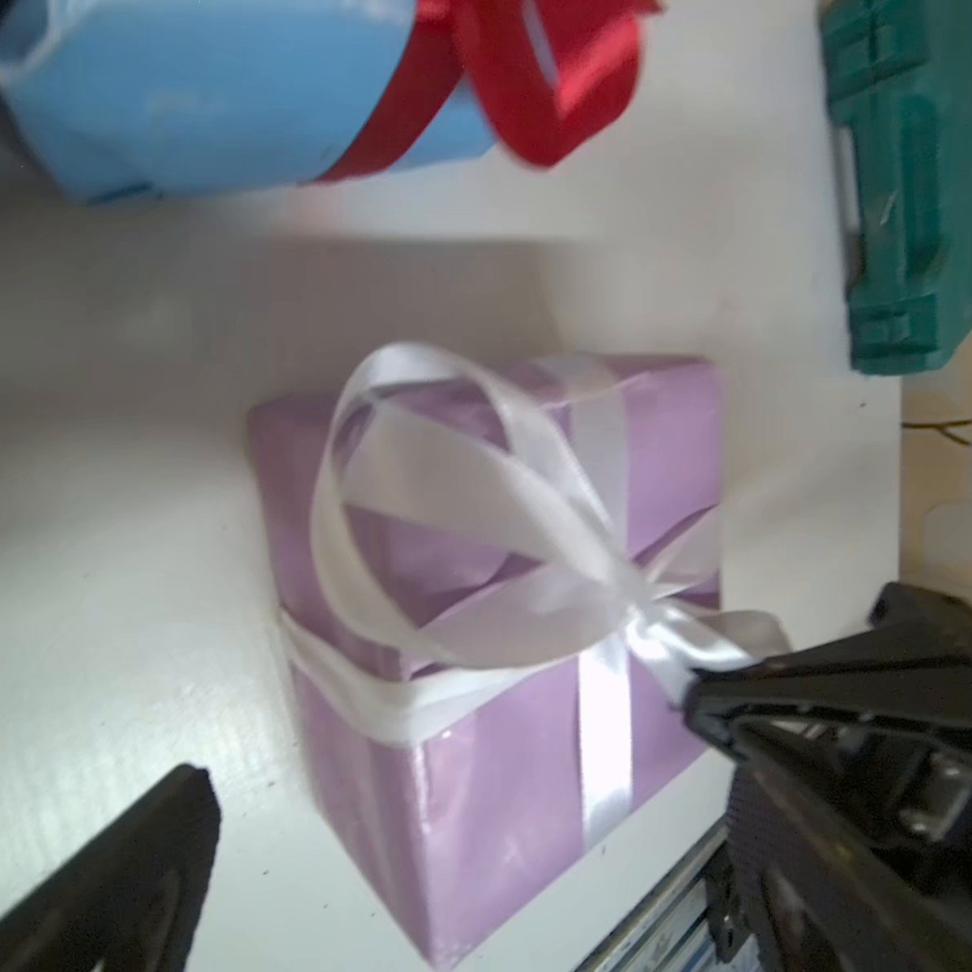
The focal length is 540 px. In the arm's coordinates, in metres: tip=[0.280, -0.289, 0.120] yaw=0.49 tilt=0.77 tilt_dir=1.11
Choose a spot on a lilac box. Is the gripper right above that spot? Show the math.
Lilac box: pixel (456, 818)
Going straight down, the gripper lands at: (381, 718)
Error right in the image ≈ 0.017 m
Error up in the image ≈ -0.026 m
Image right, in the arm's axes = (cos(yaw), sin(yaw)) = (cos(0.49), sin(0.49)) = (0.882, 0.471)
Image up, in the arm's axes = (-sin(yaw), cos(yaw)) = (-0.471, 0.882)
Move = error right × image right + error up × image up = 0.017 × (0.882, 0.471) + (-0.026) × (-0.471, 0.882) = (0.027, -0.015) m
Goal = tip + move = (0.280, -0.289) + (0.027, -0.015) = (0.307, -0.304) m
Length of the move = √(0.027² + (-0.015)²) = 0.031 m
Lined up (within 0.02 m)? 0.031 ≥ 0.02, so no
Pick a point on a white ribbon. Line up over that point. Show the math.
White ribbon: pixel (532, 497)
Going straight down, the gripper lands at: (381, 718)
Error right in the image ≈ 0.030 m
Error up in the image ≈ 0.046 m
Image right, in the arm's axes = (cos(yaw), sin(yaw)) = (cos(0.49), sin(0.49)) = (0.882, 0.471)
Image up, in the arm's axes = (-sin(yaw), cos(yaw)) = (-0.471, 0.882)
Move = error right × image right + error up × image up = 0.030 × (0.882, 0.471) + 0.046 × (-0.471, 0.882) = (0.005, 0.055) m
Goal = tip + move = (0.280, -0.289) + (0.005, 0.055) = (0.285, -0.234) m
Length of the move = √(0.005² + 0.055²) = 0.055 m
Already lined up (within 0.02 m)? 0.055 ≥ 0.02, so no
